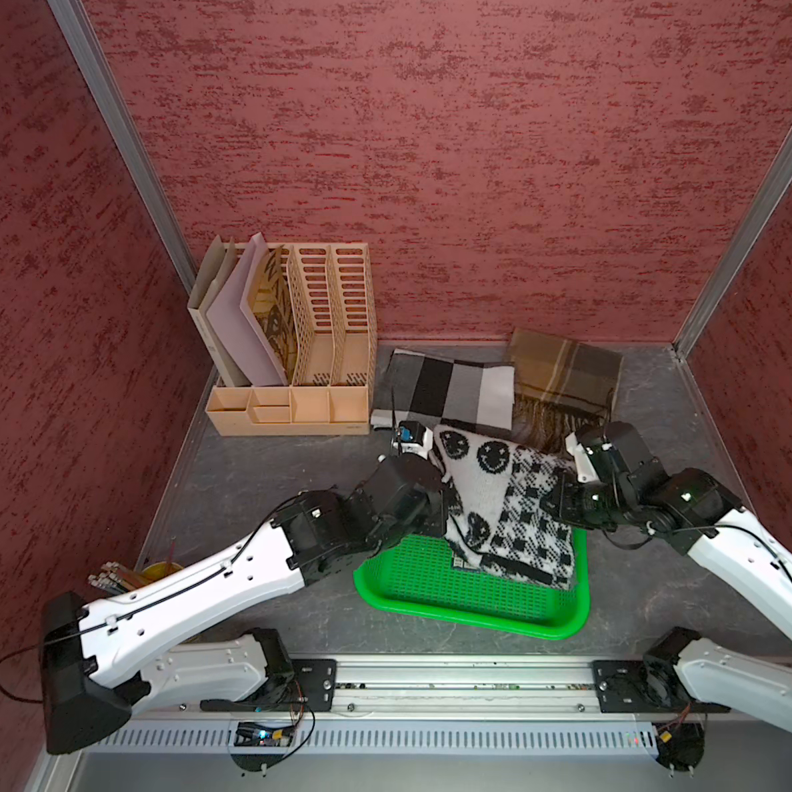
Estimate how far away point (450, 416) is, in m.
1.08
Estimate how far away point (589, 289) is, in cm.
114.3
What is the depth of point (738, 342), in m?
1.06
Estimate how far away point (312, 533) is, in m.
0.48
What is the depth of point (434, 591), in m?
0.84
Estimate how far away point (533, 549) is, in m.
0.73
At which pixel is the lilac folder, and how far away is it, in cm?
(252, 358), 101.2 cm
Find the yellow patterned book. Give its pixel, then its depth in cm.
(270, 307), 101.2 cm
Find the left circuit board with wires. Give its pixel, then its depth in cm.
(248, 734), 73.1 cm
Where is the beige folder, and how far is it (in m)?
(229, 375), 0.993 m
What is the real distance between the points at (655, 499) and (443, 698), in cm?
48.1
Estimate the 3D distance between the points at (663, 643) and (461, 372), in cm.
66.7
